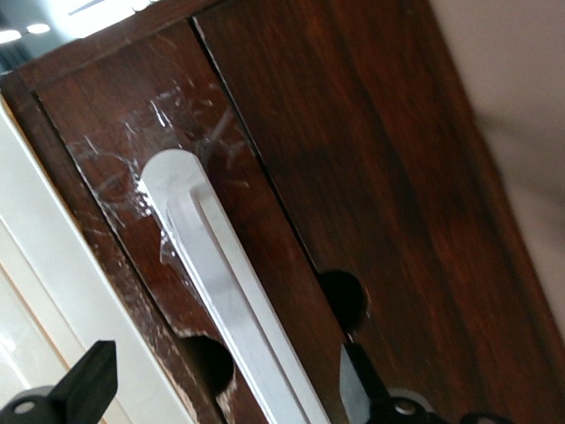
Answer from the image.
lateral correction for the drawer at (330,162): right
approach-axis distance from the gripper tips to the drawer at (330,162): 4.8 cm
